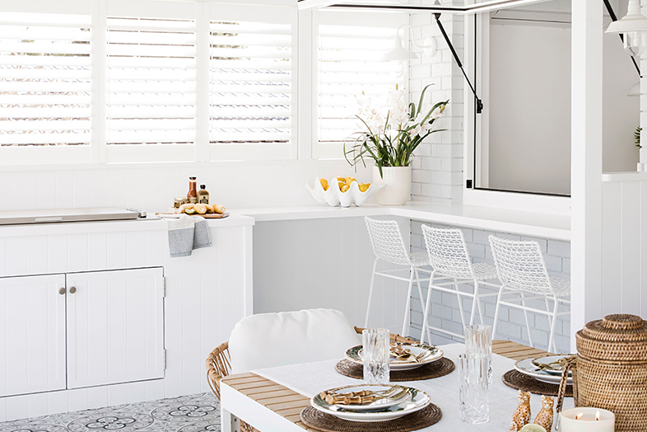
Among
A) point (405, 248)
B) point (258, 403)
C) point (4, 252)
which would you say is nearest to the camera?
point (258, 403)

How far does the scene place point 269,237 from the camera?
240 inches

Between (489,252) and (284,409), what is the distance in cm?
396

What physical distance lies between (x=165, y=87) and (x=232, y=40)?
54 centimetres

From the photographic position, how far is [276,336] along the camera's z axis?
3113 mm

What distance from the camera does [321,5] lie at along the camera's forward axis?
509 centimetres

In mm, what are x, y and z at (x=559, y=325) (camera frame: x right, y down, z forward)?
(1321, 611, 5467)

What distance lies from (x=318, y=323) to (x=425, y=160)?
3.59 metres

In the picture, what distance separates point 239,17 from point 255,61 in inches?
11.8

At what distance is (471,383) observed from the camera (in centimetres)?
213

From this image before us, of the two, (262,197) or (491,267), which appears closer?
(491,267)

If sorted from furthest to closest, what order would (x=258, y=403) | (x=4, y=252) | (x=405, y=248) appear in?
(x=405, y=248) > (x=4, y=252) > (x=258, y=403)

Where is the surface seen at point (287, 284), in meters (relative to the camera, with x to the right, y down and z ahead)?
(-0.22, 0.42, 6.17)

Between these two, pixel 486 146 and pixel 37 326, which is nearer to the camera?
pixel 37 326

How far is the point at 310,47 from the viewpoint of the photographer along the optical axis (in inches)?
255

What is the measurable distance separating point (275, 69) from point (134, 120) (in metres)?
1.00

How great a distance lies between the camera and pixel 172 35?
20.1ft

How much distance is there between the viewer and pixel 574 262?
402cm

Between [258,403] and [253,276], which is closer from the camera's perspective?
[258,403]

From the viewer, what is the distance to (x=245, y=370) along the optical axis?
3032 mm

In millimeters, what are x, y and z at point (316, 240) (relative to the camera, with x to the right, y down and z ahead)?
(-44, 153, 6232)

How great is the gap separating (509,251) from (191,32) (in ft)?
8.53

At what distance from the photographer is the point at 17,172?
5.76 meters
